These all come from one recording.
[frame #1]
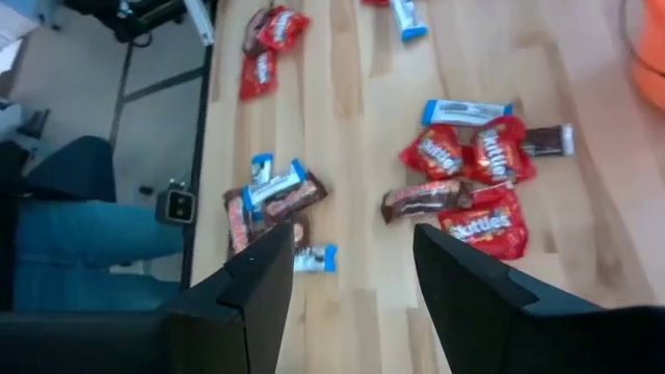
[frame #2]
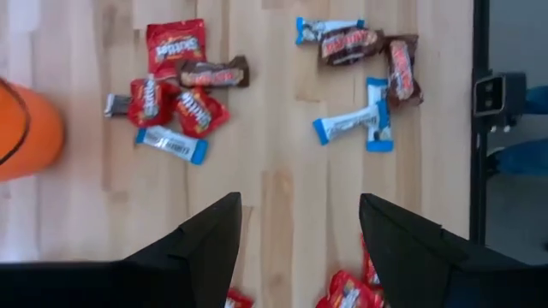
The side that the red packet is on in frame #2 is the left.
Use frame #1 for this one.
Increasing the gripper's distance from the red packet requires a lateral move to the left.
